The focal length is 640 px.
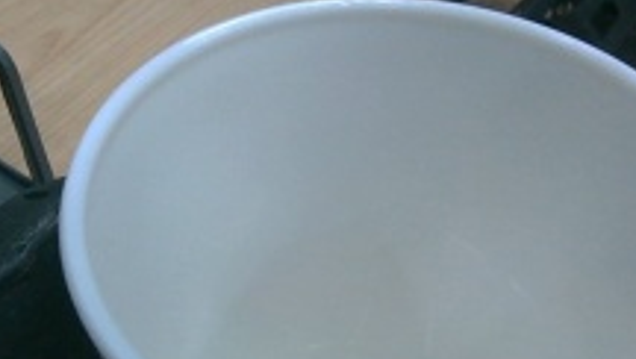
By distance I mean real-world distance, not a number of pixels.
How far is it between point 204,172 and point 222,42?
0.73 inches

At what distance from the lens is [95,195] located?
0.205 feet

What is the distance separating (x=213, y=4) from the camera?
29.7cm

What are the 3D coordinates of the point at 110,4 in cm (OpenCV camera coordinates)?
(-9.4, -7.9, 29.3)

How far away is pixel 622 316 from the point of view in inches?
2.96

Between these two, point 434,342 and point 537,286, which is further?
point 434,342

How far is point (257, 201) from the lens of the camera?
92mm

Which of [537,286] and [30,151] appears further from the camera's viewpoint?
[30,151]

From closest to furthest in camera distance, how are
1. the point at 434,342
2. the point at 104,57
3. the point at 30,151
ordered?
the point at 434,342 → the point at 30,151 → the point at 104,57

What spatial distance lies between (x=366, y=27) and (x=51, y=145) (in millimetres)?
165

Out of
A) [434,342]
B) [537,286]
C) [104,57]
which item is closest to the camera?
[537,286]

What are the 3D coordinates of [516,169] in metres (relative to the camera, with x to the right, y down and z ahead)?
(0.029, -0.001, 0.092)

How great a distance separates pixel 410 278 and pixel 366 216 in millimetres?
15

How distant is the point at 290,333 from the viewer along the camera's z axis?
0.375ft

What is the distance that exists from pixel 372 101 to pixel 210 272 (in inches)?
1.45

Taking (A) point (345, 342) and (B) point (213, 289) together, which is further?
(A) point (345, 342)

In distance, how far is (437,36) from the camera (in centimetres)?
8.6

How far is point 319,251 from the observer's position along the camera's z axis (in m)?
0.102

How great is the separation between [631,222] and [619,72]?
18 millimetres

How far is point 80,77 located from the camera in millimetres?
251

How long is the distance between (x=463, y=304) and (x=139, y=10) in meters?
0.235

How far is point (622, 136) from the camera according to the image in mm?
74

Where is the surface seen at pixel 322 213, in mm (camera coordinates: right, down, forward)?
(1, 5, 98)
